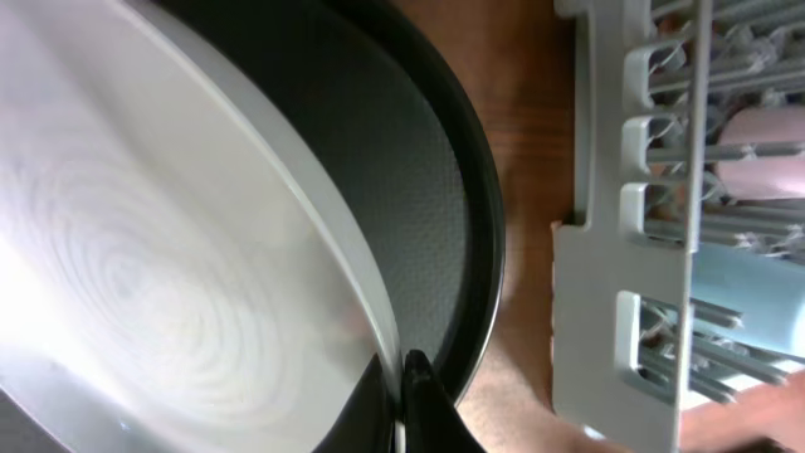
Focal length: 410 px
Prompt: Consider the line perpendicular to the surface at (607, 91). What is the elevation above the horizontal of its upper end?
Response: 18 degrees

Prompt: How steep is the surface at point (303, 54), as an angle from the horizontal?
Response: 1 degree

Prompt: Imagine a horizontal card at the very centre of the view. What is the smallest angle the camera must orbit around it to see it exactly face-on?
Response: 22 degrees

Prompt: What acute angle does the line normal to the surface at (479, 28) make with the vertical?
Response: 0 degrees

